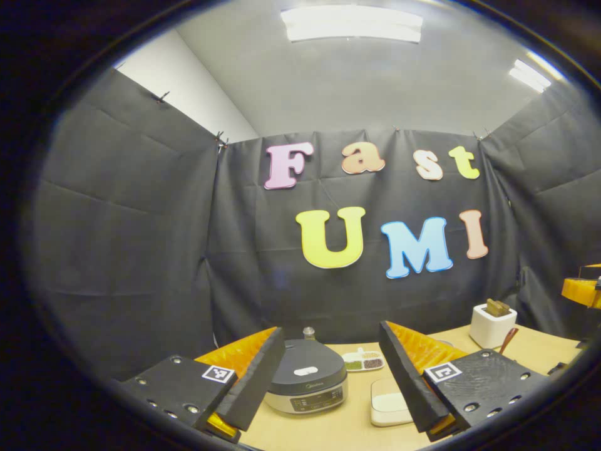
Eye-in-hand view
If you measured from the camera, how much farther would the spot at pixel (280, 128) be than the spot at pixel (433, 141), in meters? No need to be exact.
1.78 m
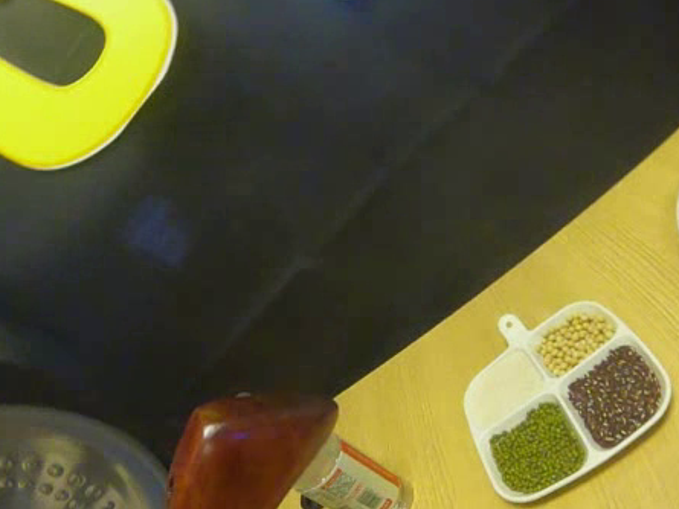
If you measured from the camera, how much farther would the spot at pixel (374, 83) be than the spot at pixel (342, 462), in meters? No need to be exact.
0.16 m
